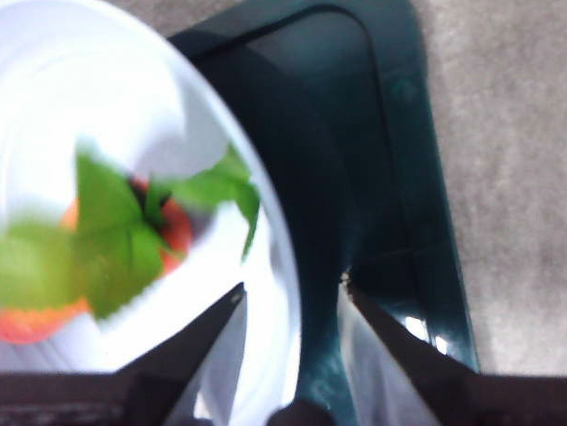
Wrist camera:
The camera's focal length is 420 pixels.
(1) Give a pixel on a plate, and its distance along the optical axis in metres.
Solution: (83, 73), 0.160 m
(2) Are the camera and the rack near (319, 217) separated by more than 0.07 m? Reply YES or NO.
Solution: I can't spot any rack.
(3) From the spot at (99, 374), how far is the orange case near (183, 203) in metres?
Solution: The camera can't see the orange case from here.
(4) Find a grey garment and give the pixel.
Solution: I can't answer that: there isn't a grey garment in the photo.
